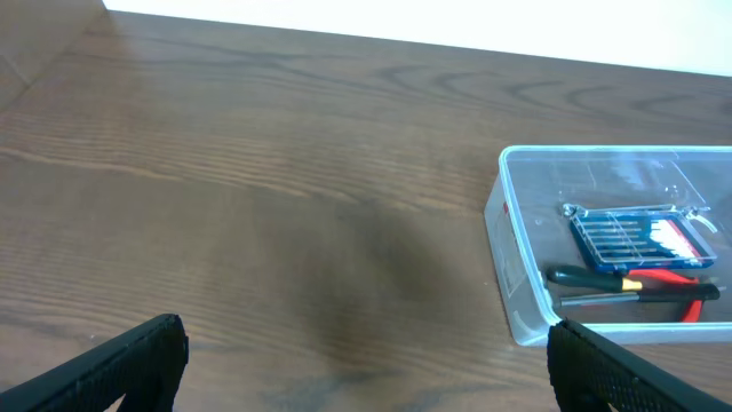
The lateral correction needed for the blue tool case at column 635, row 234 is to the right.
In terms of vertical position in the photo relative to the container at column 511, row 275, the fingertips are further down.
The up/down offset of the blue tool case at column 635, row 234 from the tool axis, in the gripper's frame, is 5.5in down.
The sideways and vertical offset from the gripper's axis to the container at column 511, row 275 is 5.2in to the right and 5.3in down.
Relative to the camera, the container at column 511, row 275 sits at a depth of 13.4in.
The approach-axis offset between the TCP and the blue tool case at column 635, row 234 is 11.4in.
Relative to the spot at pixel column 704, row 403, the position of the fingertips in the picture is higher.
